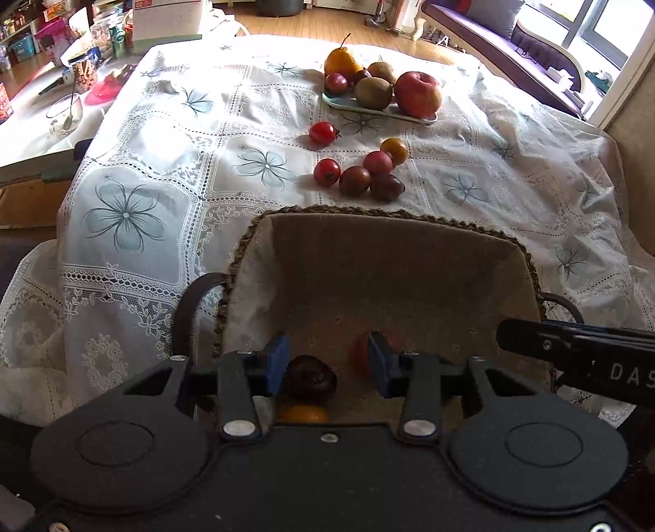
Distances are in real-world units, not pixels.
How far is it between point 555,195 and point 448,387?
46.1 centimetres

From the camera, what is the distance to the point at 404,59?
58.0 cm

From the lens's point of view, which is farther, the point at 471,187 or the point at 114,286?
the point at 471,187

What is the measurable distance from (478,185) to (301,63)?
1.205 ft

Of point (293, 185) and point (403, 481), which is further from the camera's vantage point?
point (293, 185)

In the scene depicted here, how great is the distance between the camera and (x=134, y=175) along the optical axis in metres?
0.234

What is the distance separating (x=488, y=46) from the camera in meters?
1.133

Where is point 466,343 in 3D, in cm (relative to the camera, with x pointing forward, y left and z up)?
(26.5, -13.0, -7.2)

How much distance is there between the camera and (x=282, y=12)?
1.696 metres

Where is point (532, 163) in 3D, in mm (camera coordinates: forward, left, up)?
(419, -347, 178)

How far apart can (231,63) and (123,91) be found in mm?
196

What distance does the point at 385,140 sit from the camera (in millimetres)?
376

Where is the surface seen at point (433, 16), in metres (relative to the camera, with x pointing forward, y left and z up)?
(1.487, -0.710, 1.727)

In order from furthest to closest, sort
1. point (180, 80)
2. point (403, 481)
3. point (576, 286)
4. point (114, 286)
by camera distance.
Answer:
point (180, 80) > point (576, 286) > point (114, 286) > point (403, 481)

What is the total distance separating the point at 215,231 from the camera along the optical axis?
0.277m

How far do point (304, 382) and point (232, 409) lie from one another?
16.0 cm

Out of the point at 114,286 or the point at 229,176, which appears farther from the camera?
the point at 229,176

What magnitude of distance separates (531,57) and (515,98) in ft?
4.134

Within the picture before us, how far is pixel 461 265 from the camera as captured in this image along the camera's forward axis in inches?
9.80

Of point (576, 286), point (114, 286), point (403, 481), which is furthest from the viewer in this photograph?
point (576, 286)

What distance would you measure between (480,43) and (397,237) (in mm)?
1722

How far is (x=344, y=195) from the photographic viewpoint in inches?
13.59

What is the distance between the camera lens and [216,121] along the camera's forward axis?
36.3 centimetres
